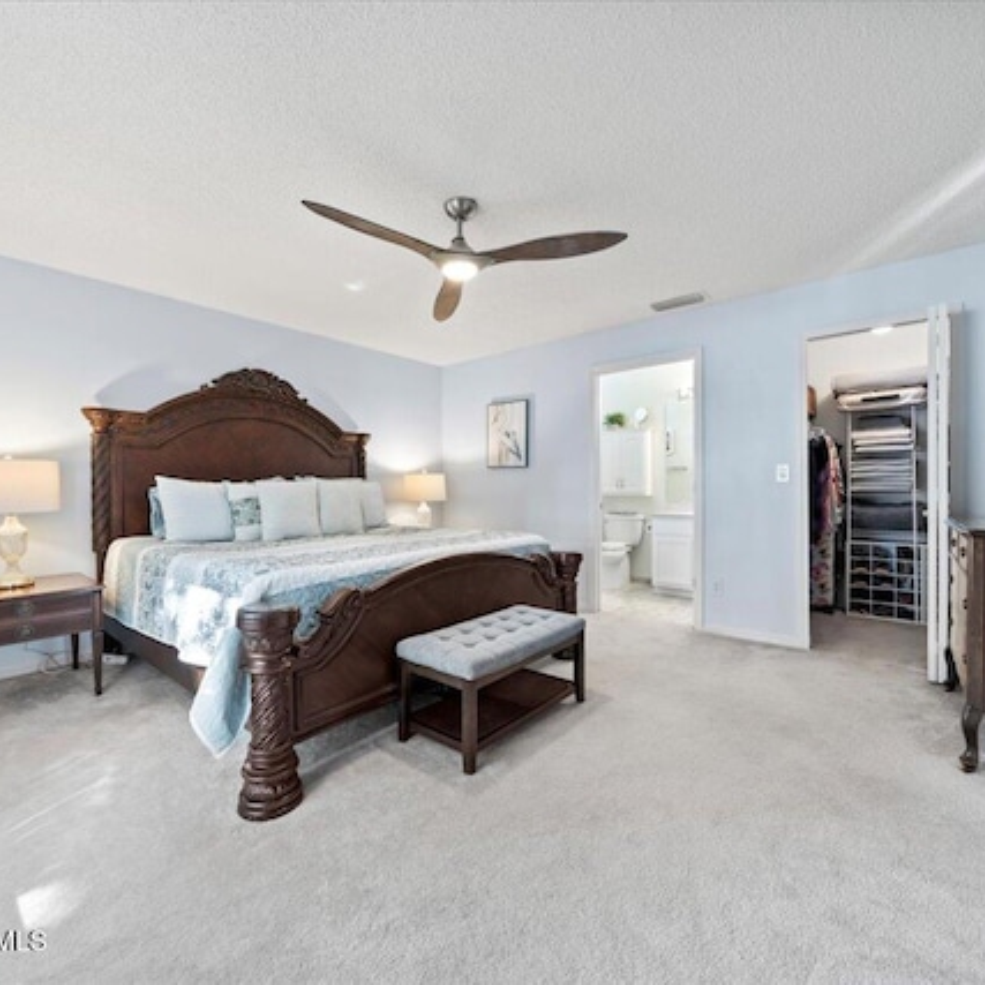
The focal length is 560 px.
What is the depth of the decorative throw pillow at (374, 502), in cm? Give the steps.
Edges: (369, 480), (376, 528)
Actual span ~ 38.0 cm
Span in pixels = sqrt((376 - 369)**2 + (528 - 480)**2) = 49 px
Distance from the camera = focal length * actual span / span in pixels = 560 * 38.0 / 49 = 434.3 cm
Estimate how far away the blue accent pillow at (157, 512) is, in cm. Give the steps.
Edges: (155, 486), (158, 538)
Actual span ~ 33.5 cm
Span in pixels = sqrt((158 - 155)**2 + (538 - 486)**2) = 52 px
Distance from the camera = focal length * actual span / span in pixels = 560 * 33.5 / 52 = 360.8 cm
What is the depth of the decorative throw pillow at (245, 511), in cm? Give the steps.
Edges: (240, 482), (250, 541)
Actual span ~ 38.8 cm
Span in pixels = sqrt((250 - 240)**2 + (541 - 482)**2) = 60 px
Distance from the camera = focal length * actual span / span in pixels = 560 * 38.8 / 60 = 362.1 cm
